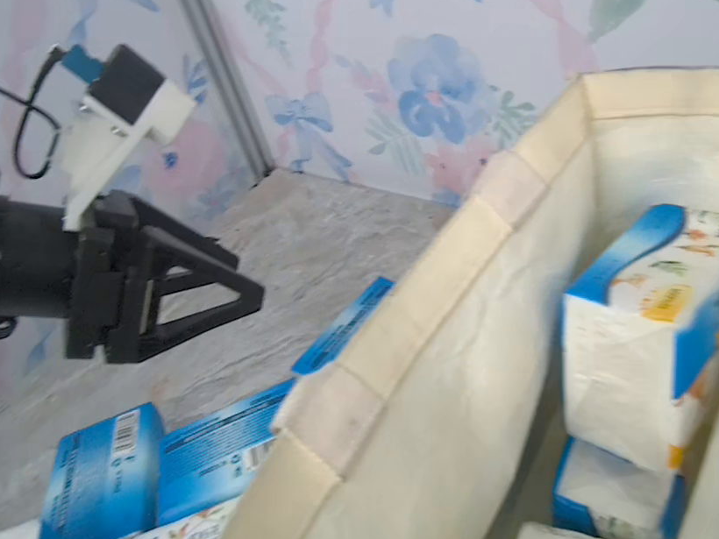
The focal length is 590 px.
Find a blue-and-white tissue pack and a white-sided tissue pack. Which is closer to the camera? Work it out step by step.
Blue-and-white tissue pack: at (101, 497), depth ~ 49.0 cm
White-sided tissue pack: at (656, 300), depth ~ 30.3 cm
Compare the depths: 30.3 < 49.0
Closer: white-sided tissue pack
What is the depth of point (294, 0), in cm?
80.1
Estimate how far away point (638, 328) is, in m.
0.298
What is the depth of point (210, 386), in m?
0.656
